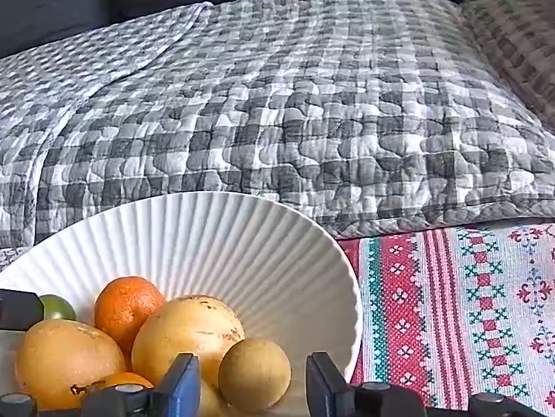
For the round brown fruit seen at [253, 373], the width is 2.9 centimetres.
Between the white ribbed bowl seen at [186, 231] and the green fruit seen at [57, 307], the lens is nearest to the green fruit.
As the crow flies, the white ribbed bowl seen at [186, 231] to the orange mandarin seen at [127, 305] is 6.2 centimetres.
